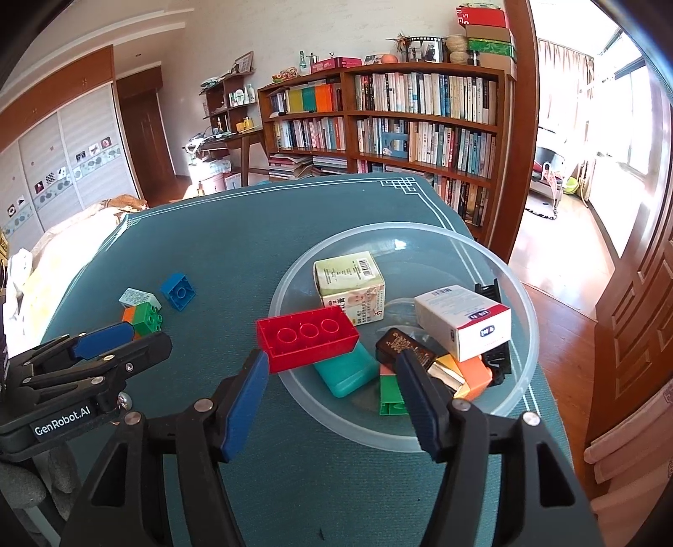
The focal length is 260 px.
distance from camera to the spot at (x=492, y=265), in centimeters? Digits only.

21.9

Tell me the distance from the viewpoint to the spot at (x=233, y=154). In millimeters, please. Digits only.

2415

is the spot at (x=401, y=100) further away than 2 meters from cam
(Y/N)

N

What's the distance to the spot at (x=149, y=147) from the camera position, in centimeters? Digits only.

330.0

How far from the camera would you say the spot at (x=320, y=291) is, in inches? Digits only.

7.6

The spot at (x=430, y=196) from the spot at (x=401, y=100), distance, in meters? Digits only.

0.940

